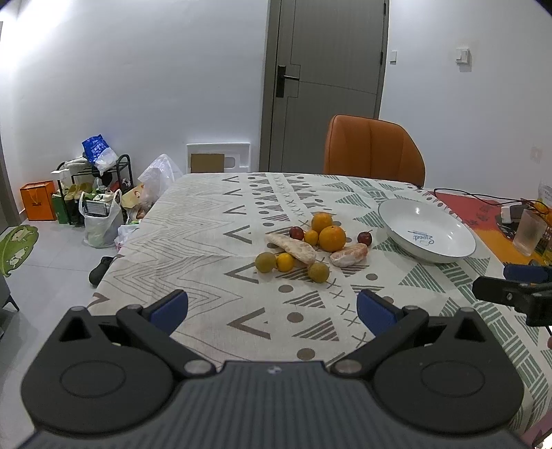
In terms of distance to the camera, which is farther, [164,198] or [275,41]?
[275,41]

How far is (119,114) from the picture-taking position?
1511mm

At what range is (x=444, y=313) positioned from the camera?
273mm

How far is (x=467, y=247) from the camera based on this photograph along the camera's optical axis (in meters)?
0.373

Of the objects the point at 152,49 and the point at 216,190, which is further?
the point at 152,49

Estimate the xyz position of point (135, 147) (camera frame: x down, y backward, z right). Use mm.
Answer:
(-628, -1661, -1044)

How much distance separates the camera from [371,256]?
15.06 inches

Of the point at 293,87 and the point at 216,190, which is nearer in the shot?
the point at 216,190

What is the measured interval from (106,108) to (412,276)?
2.086m

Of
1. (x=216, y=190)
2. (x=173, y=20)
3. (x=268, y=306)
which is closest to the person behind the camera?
(x=268, y=306)

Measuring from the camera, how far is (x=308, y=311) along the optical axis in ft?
0.922

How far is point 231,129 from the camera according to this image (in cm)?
170.3

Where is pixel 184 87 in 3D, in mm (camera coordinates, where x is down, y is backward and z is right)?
(-988, -1503, -623)

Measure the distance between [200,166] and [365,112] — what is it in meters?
1.307

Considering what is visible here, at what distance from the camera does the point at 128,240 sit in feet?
1.208

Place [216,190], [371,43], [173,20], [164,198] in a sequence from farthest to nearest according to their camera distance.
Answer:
[371,43]
[173,20]
[216,190]
[164,198]

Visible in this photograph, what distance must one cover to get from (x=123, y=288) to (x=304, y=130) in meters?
1.735

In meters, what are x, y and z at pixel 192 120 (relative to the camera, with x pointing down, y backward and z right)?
(-0.781, -1.632, -0.576)

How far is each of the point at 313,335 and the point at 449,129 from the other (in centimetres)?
135.1

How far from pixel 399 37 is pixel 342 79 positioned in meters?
0.572

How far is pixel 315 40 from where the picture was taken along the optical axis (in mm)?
1417

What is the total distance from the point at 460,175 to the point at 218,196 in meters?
1.176

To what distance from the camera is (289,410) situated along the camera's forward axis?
4.5cm
